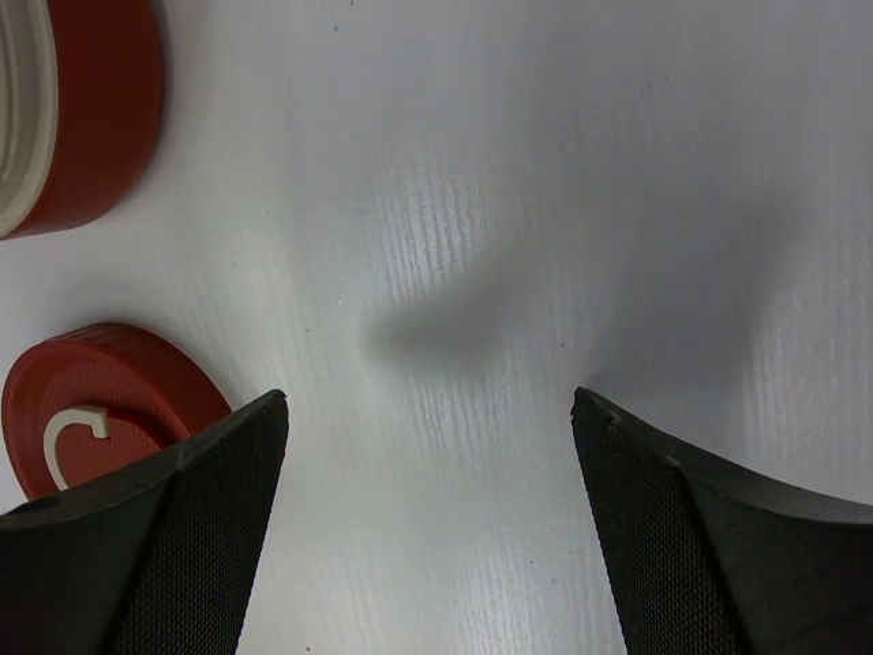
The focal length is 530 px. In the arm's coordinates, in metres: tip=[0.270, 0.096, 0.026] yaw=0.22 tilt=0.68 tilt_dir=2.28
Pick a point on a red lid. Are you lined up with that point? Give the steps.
Red lid: at (104, 395)
Where the gripper would land, going straight down: (448, 381)
Error right in the image ≈ -0.138 m
Error up in the image ≈ -0.019 m
Image right, in the arm's axes = (cos(yaw), sin(yaw)) = (cos(0.22), sin(0.22)) = (0.976, 0.218)
Image up, in the arm's axes = (-sin(yaw), cos(yaw)) = (-0.218, 0.976)
Move = error right × image right + error up × image up = -0.138 × (0.976, 0.218) + (-0.019) × (-0.218, 0.976) = (-0.131, -0.049) m
Target = tip + move = (0.270, 0.096) + (-0.131, -0.049) = (0.139, 0.047) m
Distance to move = √((-0.131)² + (-0.049)²) = 0.140 m
Lined up (within 0.02 m)? 0.140 ≥ 0.02, so no
